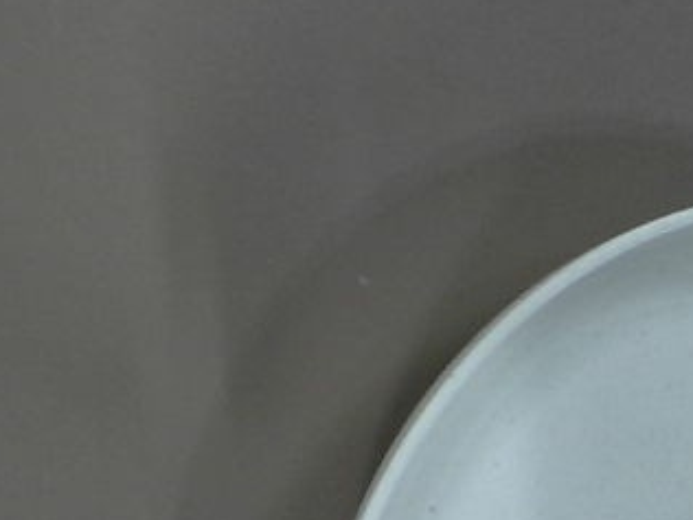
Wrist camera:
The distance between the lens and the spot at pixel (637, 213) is 20.6 cm.
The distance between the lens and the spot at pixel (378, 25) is 18.0 cm.
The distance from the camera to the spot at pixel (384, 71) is 18.1 cm.
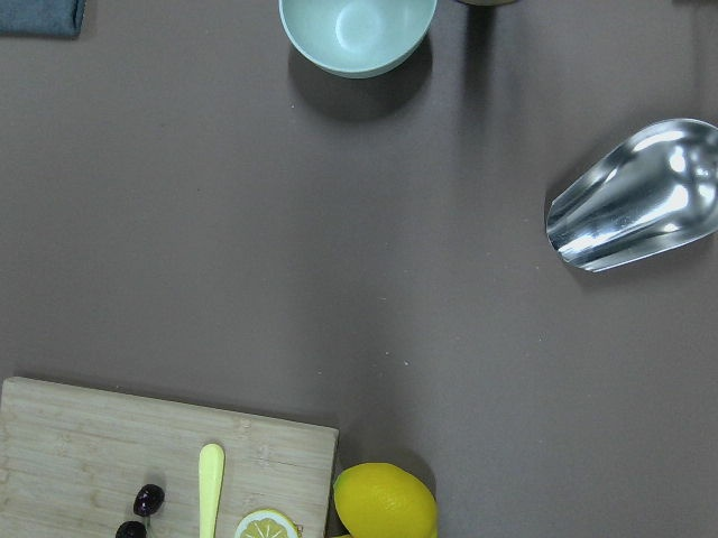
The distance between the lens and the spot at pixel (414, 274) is 47.2 cm.
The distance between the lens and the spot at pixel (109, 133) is 52.0 cm.
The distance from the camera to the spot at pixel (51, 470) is 49.2 cm.
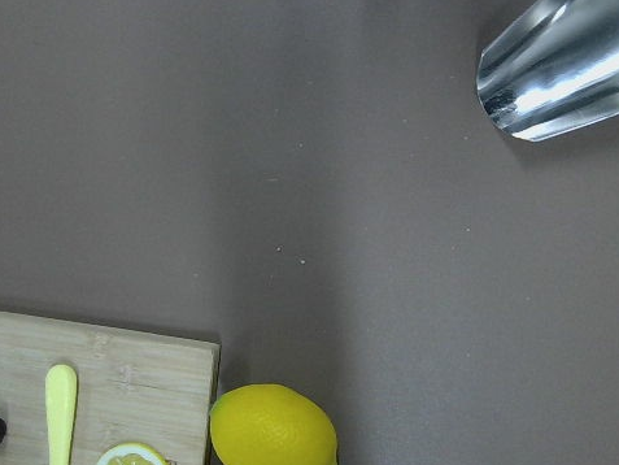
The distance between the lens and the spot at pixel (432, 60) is 40.9 cm.
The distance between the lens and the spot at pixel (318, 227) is 43.0 cm.
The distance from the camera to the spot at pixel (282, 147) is 42.9 cm.
